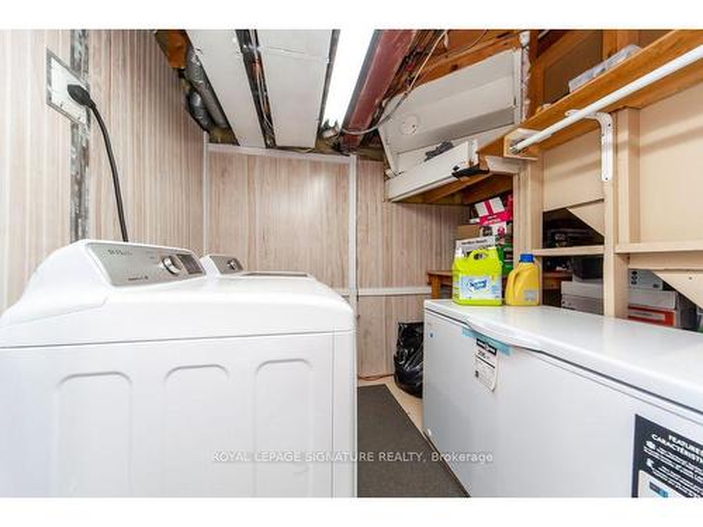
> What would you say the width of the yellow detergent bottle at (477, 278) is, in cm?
25.1 cm.
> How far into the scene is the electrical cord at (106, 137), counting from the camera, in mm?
1221 mm.
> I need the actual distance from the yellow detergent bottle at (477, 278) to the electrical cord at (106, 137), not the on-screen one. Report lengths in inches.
63.2 in.
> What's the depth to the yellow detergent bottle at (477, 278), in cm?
168.4 cm.
